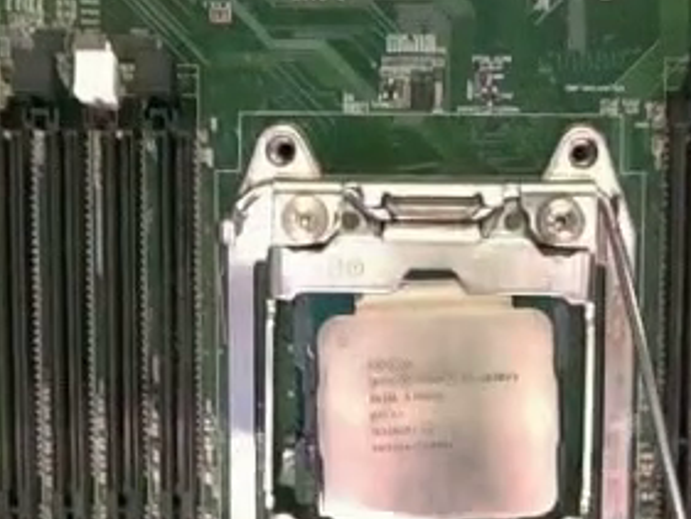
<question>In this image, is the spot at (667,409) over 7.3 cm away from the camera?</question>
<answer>Yes.</answer>
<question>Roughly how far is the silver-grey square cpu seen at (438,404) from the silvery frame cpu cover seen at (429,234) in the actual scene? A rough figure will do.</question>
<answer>The silvery frame cpu cover seen at (429,234) lies at a distance from the silver-grey square cpu seen at (438,404) of about 3 cm.</answer>
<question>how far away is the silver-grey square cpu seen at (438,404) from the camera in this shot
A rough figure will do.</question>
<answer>Relative to the camera, the silver-grey square cpu seen at (438,404) sits at a depth of 18 cm.</answer>
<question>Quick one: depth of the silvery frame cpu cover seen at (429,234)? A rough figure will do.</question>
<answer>The image puts the silvery frame cpu cover seen at (429,234) at a depth of 18 cm.</answer>
